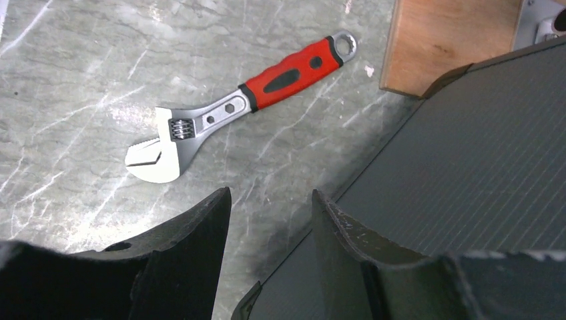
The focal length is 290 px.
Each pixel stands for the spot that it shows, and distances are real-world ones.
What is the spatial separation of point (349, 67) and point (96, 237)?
0.304m

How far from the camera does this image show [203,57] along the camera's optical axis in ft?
0.884

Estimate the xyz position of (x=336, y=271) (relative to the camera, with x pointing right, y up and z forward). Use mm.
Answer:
(16, -31, 82)

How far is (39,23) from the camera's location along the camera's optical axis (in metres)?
0.230

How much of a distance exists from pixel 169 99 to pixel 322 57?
15.4 cm

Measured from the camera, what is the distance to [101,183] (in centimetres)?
25.8

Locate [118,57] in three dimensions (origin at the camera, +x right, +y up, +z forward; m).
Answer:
(-0.143, 0.092, 0.249)

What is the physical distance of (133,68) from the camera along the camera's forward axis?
0.832 feet

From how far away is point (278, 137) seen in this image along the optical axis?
30.1 cm

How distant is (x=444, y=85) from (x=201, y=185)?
0.928 feet

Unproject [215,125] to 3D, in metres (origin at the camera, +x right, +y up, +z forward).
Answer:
(-0.062, 0.035, 0.271)

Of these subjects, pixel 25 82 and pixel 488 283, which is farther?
pixel 25 82

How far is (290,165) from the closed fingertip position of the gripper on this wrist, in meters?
0.161

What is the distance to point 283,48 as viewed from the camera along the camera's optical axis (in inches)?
11.43

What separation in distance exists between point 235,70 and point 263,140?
74 millimetres

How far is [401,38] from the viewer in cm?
31.6

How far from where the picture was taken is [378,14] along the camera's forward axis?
31.6 cm

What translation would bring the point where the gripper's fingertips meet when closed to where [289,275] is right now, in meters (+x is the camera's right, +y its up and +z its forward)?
(0.013, -0.091, 0.124)

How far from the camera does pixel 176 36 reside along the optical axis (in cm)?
26.1

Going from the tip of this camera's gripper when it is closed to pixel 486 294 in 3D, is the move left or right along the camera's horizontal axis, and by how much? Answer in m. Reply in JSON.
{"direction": "right", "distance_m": 0.028}

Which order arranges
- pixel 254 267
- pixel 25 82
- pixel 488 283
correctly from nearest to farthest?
pixel 488 283, pixel 25 82, pixel 254 267

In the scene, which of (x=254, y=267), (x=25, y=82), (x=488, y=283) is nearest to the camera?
(x=488, y=283)

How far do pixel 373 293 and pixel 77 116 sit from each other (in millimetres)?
280

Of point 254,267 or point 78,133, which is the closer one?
point 78,133

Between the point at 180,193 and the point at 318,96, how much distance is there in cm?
17.3

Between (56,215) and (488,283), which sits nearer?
(488,283)

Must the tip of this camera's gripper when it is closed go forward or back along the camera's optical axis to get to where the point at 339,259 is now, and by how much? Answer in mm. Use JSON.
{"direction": "back", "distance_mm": 71}
